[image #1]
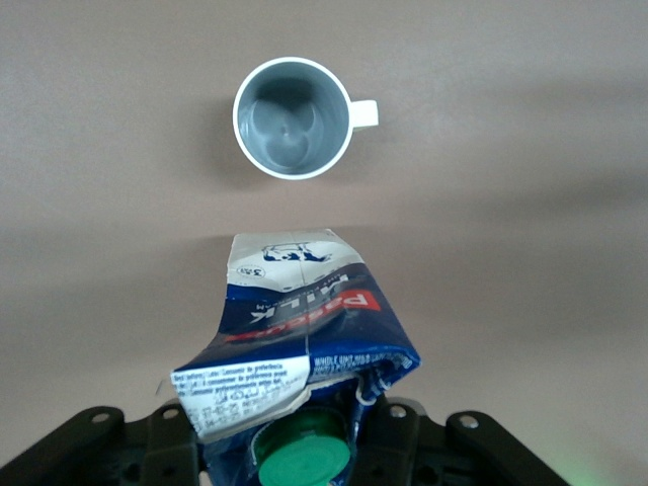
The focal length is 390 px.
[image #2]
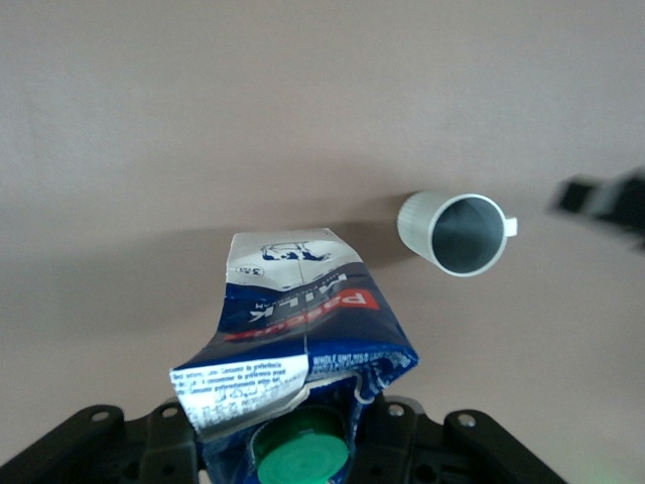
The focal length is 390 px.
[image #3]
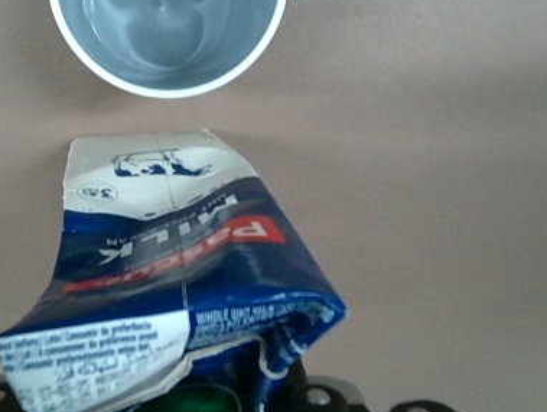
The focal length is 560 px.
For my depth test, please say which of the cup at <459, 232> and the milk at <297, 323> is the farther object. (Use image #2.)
cup
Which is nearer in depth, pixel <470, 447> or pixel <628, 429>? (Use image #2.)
pixel <470, 447>
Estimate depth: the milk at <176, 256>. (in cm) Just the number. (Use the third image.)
12.7
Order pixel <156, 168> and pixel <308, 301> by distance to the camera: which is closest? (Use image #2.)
pixel <308, 301>
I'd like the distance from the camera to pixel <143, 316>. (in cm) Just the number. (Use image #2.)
42.5
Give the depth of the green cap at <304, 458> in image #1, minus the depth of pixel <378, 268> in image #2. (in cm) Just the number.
-35.3
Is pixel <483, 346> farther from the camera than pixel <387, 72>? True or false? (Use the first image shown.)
True
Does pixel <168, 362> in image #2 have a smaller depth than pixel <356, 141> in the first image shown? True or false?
False
